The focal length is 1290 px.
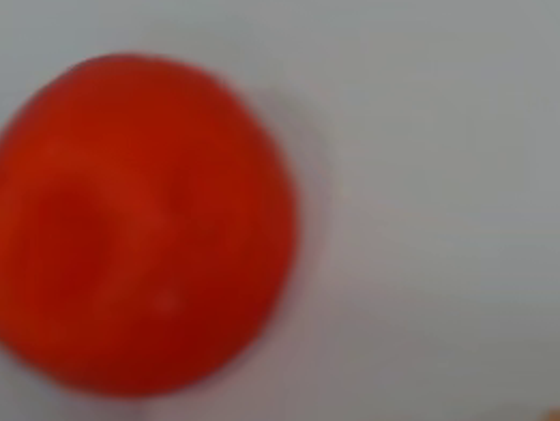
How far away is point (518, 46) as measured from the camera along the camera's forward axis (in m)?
0.34

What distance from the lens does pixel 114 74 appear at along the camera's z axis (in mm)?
327

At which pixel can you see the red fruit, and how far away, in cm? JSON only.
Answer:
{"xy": [129, 224], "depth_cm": 30.8}

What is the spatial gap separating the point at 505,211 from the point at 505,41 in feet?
0.17

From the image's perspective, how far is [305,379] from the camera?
0.32 m

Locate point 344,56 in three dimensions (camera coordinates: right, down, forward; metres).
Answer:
(0.018, -0.044, 0.370)

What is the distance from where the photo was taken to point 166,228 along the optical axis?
30.8 centimetres

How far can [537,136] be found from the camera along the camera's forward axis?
32.5 cm

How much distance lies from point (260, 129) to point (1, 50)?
137mm

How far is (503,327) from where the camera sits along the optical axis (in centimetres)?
30.3

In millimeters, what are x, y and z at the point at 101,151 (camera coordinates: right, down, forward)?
(-42, -14, 312)

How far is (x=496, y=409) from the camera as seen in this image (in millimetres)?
294

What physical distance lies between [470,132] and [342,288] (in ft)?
0.17

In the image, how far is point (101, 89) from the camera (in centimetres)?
32.3

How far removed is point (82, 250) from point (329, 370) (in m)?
0.07
